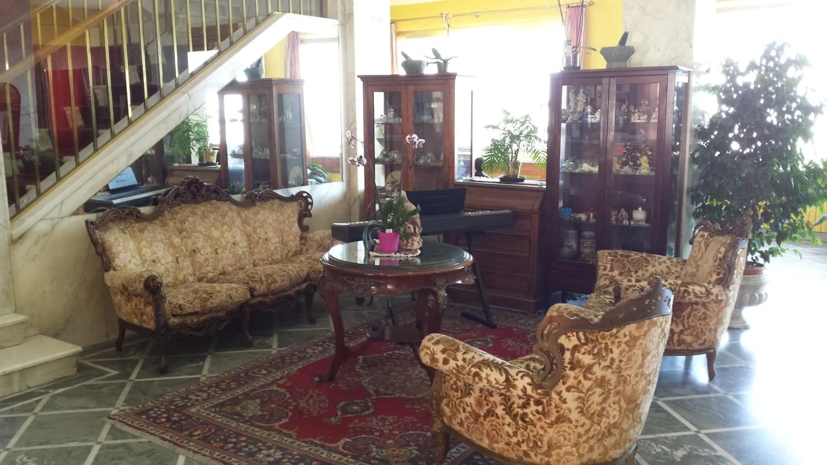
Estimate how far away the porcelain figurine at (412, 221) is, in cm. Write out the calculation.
Endpoints: (405, 192), (403, 252)
Real size ≈ 34.5 cm
Apparent size = √((405 - 403)² + (252 - 192)²) = 60 px
Focal length ≈ 700 px
Distance from the camera = focal length · real size / apparent size = 700 · 34.5 / 60 = 402.5 cm
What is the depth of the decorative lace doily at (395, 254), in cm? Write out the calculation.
Endpoints: (369, 255), (420, 254)
Real size ≈ 28.3 cm
Apparent size = √((420 - 369)² + (255 - 254)²) = 51 px
Distance from the camera = focal length · real size / apparent size = 700 · 28.3 / 51 = 388.4 cm
